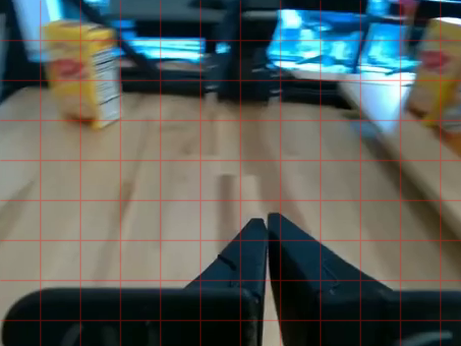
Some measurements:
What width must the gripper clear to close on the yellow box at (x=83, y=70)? ~9.3 cm.
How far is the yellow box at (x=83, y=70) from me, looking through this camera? ~40.0 cm.
